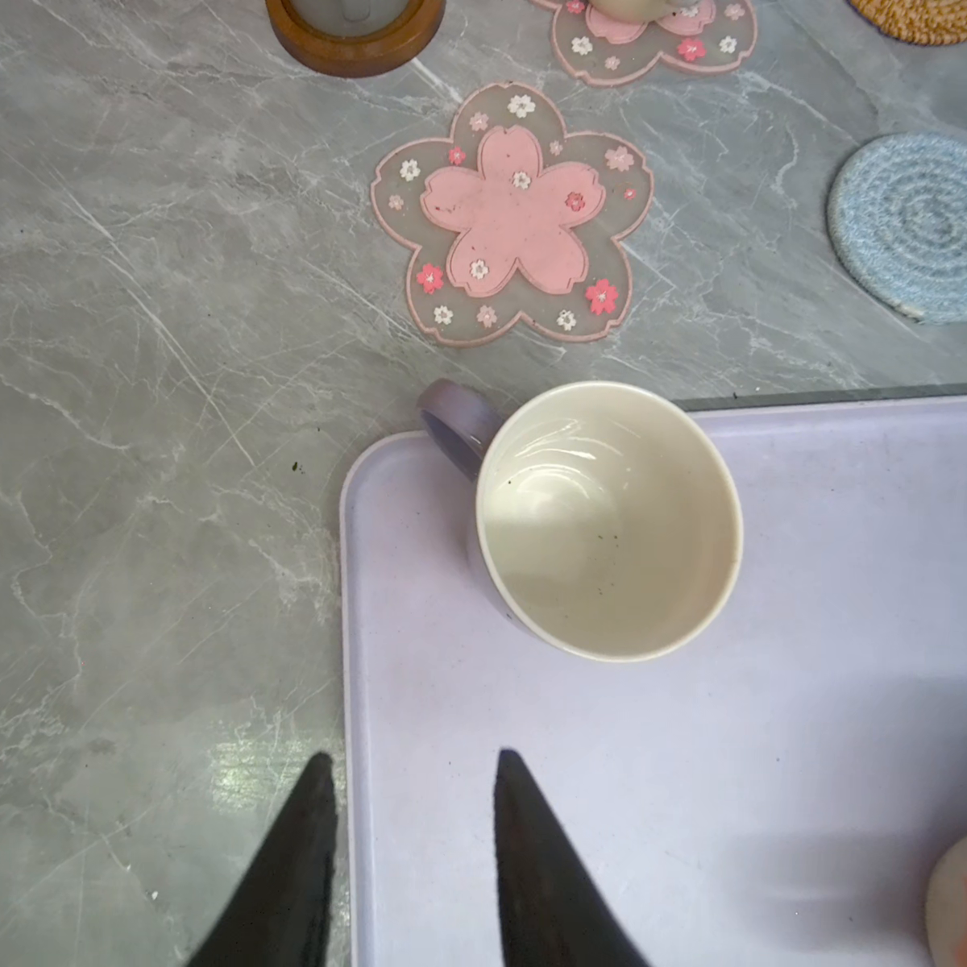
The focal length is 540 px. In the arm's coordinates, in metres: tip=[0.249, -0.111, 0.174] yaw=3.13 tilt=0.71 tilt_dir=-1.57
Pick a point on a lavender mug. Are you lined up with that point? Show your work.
Lavender mug: at (606, 520)
Where the gripper would land, going straight down: (411, 681)
Error right in the image ≈ 0.091 m
Error up in the image ≈ 0.068 m
Image right, in the arm's axes = (cos(yaw), sin(yaw)) = (cos(3.13), sin(3.13)) = (-1.000, 0.012)
Image up, in the arm's axes = (-sin(yaw), cos(yaw)) = (-0.012, -1.000)
Move = error right * image right + error up * image up = 0.091 * (-1.000, 0.012) + 0.068 * (-0.012, -1.000) = (-0.092, -0.067) m
New position = tip + move = (0.249, -0.111) + (-0.092, -0.067) = (0.157, -0.178) m
Distance to move = sqrt((-0.092)^2 + (-0.067)^2) = 0.114 m
Lined up (within 0.02 m)? 0.114 >= 0.02, so no
